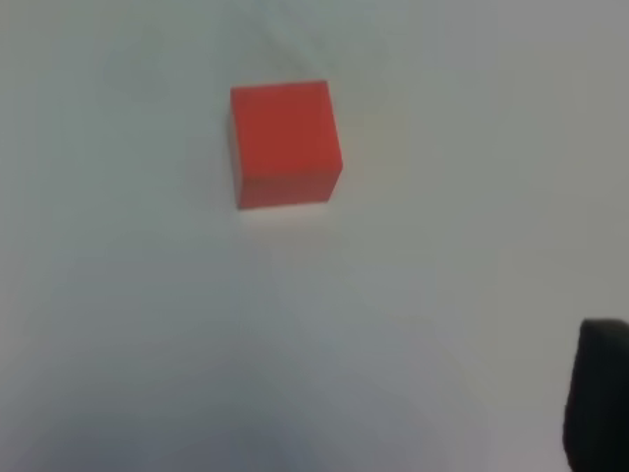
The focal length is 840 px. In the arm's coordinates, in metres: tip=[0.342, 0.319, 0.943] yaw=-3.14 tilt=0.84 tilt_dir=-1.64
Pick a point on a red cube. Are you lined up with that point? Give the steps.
Red cube: pixel (283, 144)
Where the gripper would land if lowered straight down: (200, 460)
Offset right in the picture ~ 0.030 m
Offset up in the picture ~ 0.111 m
Picture right, in the arm's axes = (cos(yaw), sin(yaw)) = (cos(-3.14), sin(-3.14)) = (-1.000, -0.002)
Picture up, in the arm's axes = (-sin(yaw), cos(yaw)) = (0.002, -1.000)
Move = offset right * picture right + offset up * picture up = 0.030 * (-1.000, -0.002) + 0.111 * (0.002, -1.000) = (-0.030, -0.111) m
Target = tip + move = (0.342, 0.319) + (-0.030, -0.111) = (0.312, 0.208) m
Length of the move = sqrt((-0.030)**2 + (-0.111)**2) = 0.115 m
Lined up (within 0.02 m)? 0.115 >= 0.02, so no
